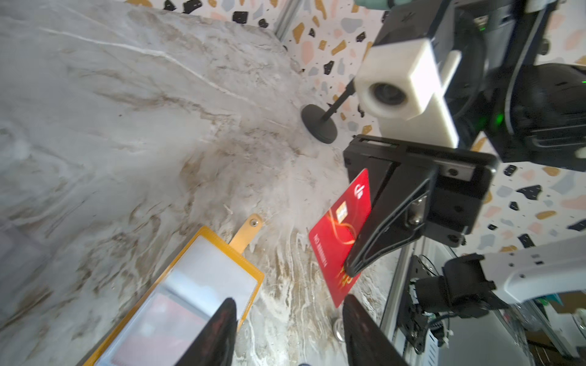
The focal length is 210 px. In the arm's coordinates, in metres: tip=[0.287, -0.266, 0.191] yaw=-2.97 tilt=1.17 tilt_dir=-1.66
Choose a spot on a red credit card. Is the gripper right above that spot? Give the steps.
Red credit card: pixel (334, 231)
Where the gripper would land: (197, 336)
Gap right in the picture ≈ 0.023 m
Gap up in the picture ≈ 0.038 m
Picture right, in the arm's axes = (cos(yaw), sin(yaw)) = (cos(-2.97), sin(-2.97)) = (-0.985, -0.171)
Picture up, in the arm's axes = (-sin(yaw), cos(yaw)) = (0.171, -0.985)
Move = gap right · picture right + gap up · picture up = 0.023 · (-0.985, -0.171) + 0.038 · (0.171, -0.985) = (-0.016, -0.041) m
New position = tip + move = (0.287, -0.266) + (-0.016, -0.041) = (0.271, -0.307) m
Distance to move = √((-0.016)² + (-0.041)²) = 0.044 m
Lined up (within 0.02 m)? 0.044 ≥ 0.02, so no
